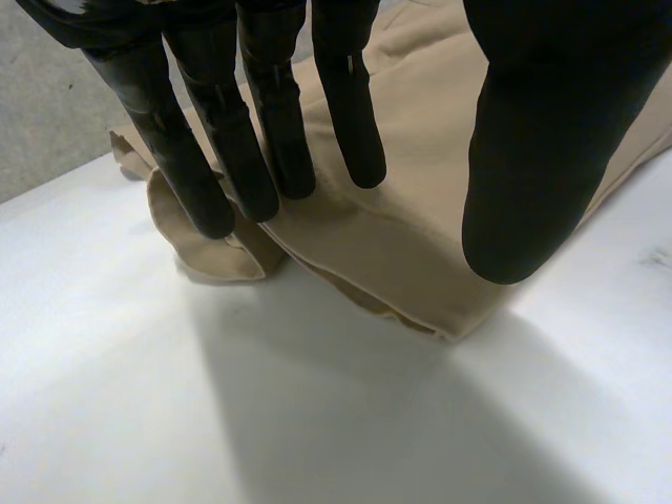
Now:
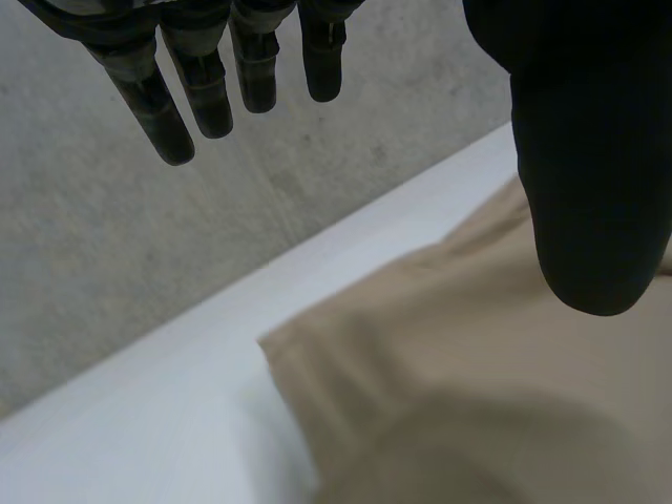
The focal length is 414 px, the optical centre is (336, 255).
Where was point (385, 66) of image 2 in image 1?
out of view
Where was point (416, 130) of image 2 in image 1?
out of view
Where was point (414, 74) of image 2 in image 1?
out of view
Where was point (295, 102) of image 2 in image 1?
out of view
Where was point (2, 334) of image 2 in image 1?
out of view
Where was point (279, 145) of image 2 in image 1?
out of view
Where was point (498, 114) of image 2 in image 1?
out of view
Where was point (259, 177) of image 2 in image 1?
out of view
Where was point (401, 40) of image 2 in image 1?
out of view
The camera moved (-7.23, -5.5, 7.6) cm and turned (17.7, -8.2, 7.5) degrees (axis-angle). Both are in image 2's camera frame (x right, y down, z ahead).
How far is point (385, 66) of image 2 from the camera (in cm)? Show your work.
Same point in image 1: out of view, so can't triangulate
Depth ≈ 67.2 cm
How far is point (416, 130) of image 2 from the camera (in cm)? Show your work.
Same point in image 1: out of view, so can't triangulate
Depth ≈ 69.8 cm
